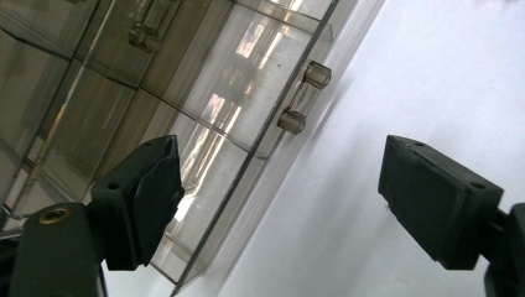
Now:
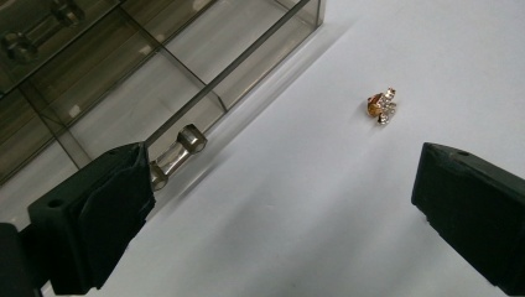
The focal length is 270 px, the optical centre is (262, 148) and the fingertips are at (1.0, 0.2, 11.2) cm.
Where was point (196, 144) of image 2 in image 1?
[325, 78]
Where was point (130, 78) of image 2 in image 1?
[217, 42]
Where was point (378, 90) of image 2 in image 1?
out of view
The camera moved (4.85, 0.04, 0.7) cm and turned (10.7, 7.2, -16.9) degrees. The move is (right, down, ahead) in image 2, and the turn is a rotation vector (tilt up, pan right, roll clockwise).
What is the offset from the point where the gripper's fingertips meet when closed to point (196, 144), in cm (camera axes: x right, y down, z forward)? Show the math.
Match in image 1: (325, 78)
Lens distortion: small
Without the rotation = (325, 78) rotated by (-10.7, -7.2, 16.9) degrees = (299, 146)
Disparity in x = 299 - 196 = 103 px
Pixels from centre = 299 - 262 = 37 px
Depth = (focal length * move right - pixels from centre * move ahead) / disparity = (270 * 4.85 - 37 * 0.7) / 103 = (1309.5 - 25.9) / 103 = 1283.6 / 103 = 12.5 cm
Right of the camera = (x - centre x) * depth / focal length = (196 - 262) * 12.5 / 270 = -3.1 cm
Down from the camera = (y - centre y) * depth / focal length = (144 - 148) * 12.5 / 270 = -0.2 cm
From the fingertips = (right, down, depth) - fingertips = (-3.1, -0.2, 12.5) - (1.0, 0.2, 11.2) = (-4.1, -0.4, 1.3) cm
If I closed now, would that point be between the fingertips? maybe
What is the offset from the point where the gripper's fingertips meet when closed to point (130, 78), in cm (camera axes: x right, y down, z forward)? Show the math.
Match in image 1: (217, 42)
Lens distortion: small
Without the rotation = (217, 42) rotated by (-10.7, -7.2, 16.9) degrees = (210, 82)
Disparity in x = 210 - 130 = 80 px
Pixels from centre = 210 - 262 = -52 px
Depth = (focal length * move right - pixels from centre * move ahead) / disparity = (270 * 4.85 - (-52) * 0.7) / 80 = (1309.5 - (-36.4)) / 80 = 1345.9 / 80 = 16.8 cm
Right of the camera = (x - centre x) * depth / focal length = (130 - 262) * 16.8 / 270 = -8.2 cm
Down from the camera = (y - centre y) * depth / focal length = (78 - 148) * 16.8 / 270 = -4.4 cm
From the fingertips = (right, down, depth) - fingertips = (-8.2, -4.4, 16.8) - (1.0, 0.2, 11.2) = (-9.2, -4.6, 5.6) cm
If I closed now, would that point be between the fingertips? no
